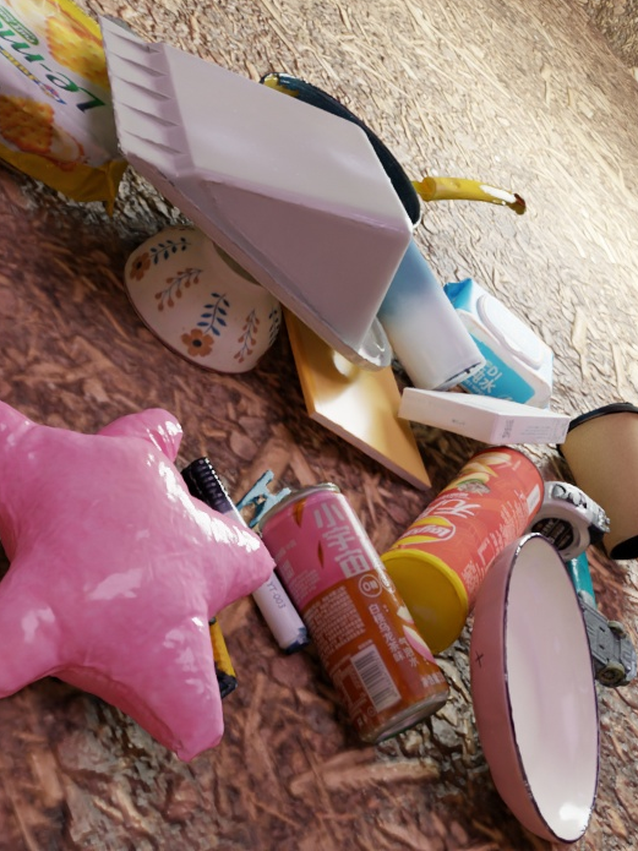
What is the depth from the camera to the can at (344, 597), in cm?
66.0
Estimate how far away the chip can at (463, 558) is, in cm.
78.8
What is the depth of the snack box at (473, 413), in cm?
91.9
